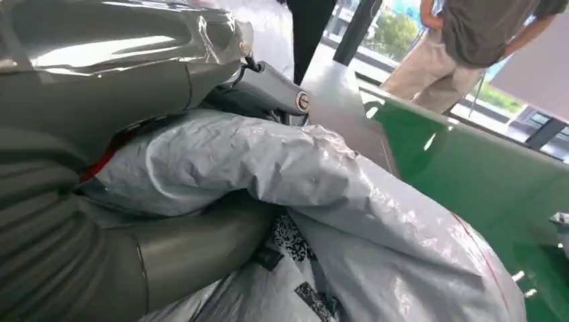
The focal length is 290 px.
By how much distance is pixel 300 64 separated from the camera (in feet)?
1.179
